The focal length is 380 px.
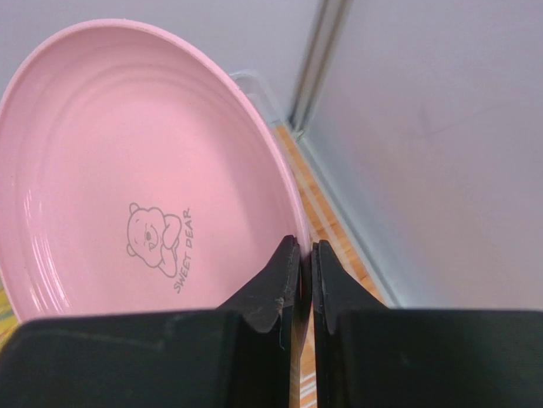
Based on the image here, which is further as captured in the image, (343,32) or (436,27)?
(343,32)

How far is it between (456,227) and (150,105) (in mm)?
370

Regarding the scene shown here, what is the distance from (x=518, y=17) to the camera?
0.292 meters

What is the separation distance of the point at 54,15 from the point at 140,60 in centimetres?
25.8

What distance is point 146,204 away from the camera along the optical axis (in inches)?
7.95

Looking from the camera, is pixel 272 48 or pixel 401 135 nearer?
pixel 401 135

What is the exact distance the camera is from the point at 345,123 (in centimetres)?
55.3

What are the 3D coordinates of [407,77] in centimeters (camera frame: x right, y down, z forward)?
(15.6, -14.5, 41.9)

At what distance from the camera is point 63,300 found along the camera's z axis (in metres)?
0.230

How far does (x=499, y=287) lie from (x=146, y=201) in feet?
1.259

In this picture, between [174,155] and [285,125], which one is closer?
[174,155]

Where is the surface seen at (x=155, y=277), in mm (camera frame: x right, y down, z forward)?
(-61, 39, 207)

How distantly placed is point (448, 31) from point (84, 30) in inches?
12.88

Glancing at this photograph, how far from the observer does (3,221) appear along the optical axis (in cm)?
22.7

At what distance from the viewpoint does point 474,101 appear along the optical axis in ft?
1.155

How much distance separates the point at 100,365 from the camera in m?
0.034

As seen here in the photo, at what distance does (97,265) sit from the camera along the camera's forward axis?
225 mm
